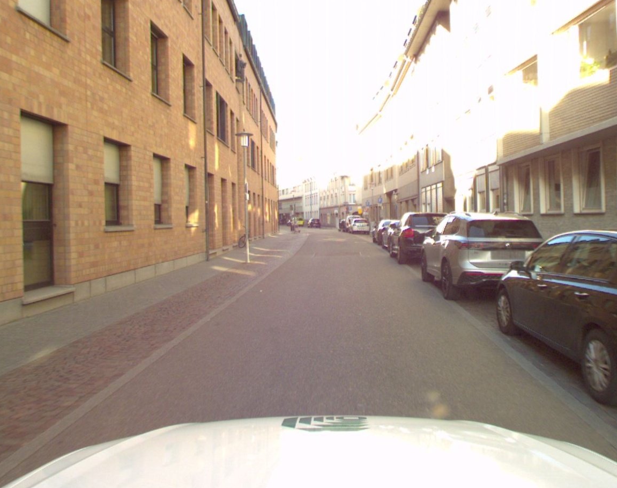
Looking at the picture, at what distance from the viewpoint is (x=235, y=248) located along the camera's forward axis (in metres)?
26.5

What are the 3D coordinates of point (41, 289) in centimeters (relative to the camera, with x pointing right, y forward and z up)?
(-498, 988, -81)

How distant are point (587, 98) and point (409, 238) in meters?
6.84

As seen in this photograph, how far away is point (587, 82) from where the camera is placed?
10691 millimetres

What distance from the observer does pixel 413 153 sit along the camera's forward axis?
119 ft

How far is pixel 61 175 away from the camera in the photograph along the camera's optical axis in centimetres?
1035

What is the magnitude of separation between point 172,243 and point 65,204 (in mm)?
5959

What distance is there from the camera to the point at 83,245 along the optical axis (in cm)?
1089

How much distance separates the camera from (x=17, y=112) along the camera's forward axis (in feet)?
28.6

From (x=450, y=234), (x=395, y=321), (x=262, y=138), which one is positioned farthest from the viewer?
(x=262, y=138)

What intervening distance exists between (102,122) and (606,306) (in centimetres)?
1072

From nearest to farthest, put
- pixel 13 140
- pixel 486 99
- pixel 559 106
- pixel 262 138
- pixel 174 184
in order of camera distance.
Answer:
1. pixel 13 140
2. pixel 559 106
3. pixel 174 184
4. pixel 486 99
5. pixel 262 138

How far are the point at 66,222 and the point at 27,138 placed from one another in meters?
1.78

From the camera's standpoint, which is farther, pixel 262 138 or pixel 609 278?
pixel 262 138

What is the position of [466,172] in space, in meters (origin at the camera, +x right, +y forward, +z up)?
(6.56, 21.29, 2.95)

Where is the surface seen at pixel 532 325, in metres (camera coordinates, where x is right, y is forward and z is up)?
(2.65, 6.15, -0.94)

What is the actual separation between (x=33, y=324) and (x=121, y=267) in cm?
432

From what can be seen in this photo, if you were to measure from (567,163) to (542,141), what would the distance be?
0.79 meters

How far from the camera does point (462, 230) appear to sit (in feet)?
30.6

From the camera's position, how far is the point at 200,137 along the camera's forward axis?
64.8 feet

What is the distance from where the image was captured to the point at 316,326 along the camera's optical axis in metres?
7.28

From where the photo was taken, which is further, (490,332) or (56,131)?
(56,131)

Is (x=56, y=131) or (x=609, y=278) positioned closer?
(x=609, y=278)
